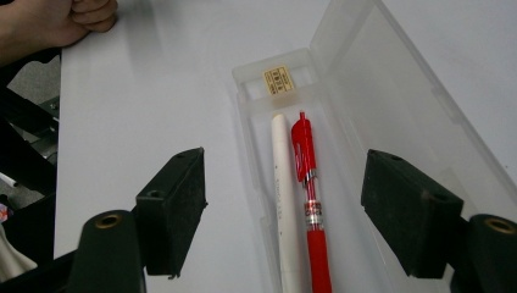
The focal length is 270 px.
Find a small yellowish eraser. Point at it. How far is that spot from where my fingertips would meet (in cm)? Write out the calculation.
Where the fingertips would meet: at (279, 161), depth: about 11.2 cm
Small yellowish eraser: at (278, 79), depth: about 23.2 cm
Forward = object depth - fingertip depth = 23.2 - 11.2 = 12.0 cm
Right of the fingertips: about 0.9 cm
Down from the fingertips: about -6.4 cm
Straight-line distance = sqrt(forward^2 + right^2 + down^2) = sqrt(12.0^2 + 0.9^2 + (-6.4)^2) = 13.6 cm
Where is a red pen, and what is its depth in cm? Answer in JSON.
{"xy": [311, 206], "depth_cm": 17.7}
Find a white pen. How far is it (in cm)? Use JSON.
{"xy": [284, 202], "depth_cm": 18.2}
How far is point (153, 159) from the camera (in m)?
0.23
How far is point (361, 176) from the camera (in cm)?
19.3
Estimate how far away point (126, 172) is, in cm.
23.4
